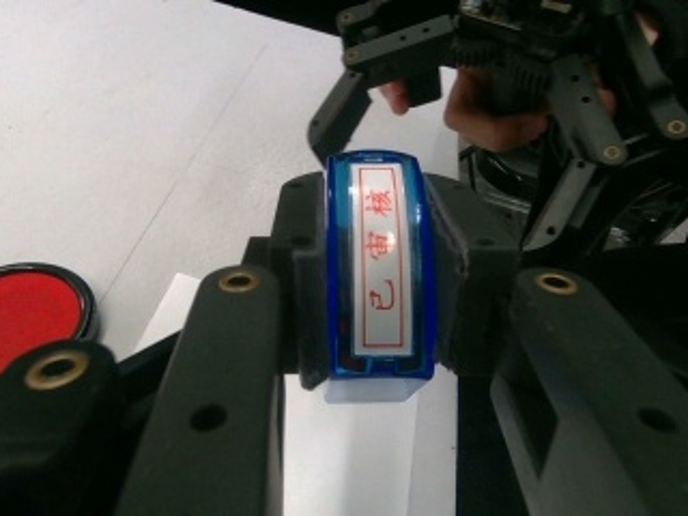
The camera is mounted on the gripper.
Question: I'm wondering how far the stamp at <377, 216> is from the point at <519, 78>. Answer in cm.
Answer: 13.0 cm

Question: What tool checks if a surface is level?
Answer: A spirit level

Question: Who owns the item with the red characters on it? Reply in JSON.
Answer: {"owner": null, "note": "can't tell from the photo"}

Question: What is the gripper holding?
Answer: A blue self-inking stamp

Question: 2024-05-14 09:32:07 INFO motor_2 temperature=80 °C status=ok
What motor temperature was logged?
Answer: The logged motor temperature was 80 °C.

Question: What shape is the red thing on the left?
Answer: It looks round, though part of it is out of view.

